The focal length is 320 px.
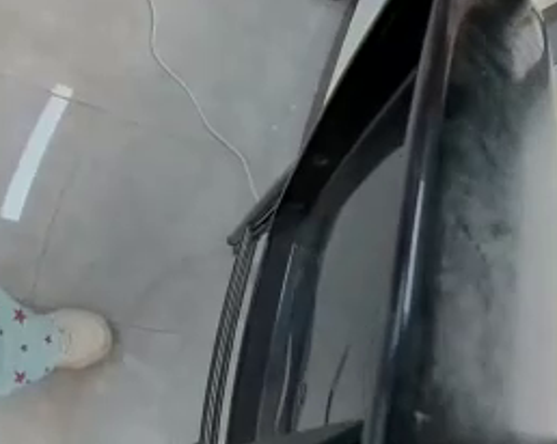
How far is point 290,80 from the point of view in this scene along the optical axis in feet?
3.07

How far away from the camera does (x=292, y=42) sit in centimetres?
97.7

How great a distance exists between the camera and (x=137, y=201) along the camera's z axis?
0.74 metres

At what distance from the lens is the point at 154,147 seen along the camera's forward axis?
30.50 inches

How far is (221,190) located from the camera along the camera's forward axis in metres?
0.80

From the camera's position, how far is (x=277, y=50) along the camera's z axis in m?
0.95
